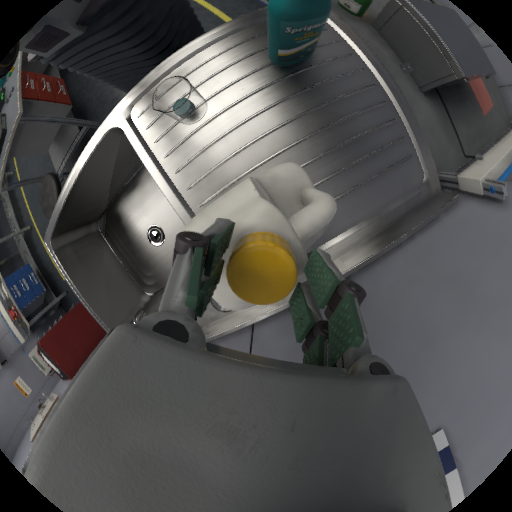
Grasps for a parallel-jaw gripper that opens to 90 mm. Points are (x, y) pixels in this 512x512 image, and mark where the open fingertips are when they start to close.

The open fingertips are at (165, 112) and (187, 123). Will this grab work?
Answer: Yes

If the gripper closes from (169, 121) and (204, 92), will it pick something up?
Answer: Yes

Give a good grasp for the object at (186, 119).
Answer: [[174, 126], [205, 86]]

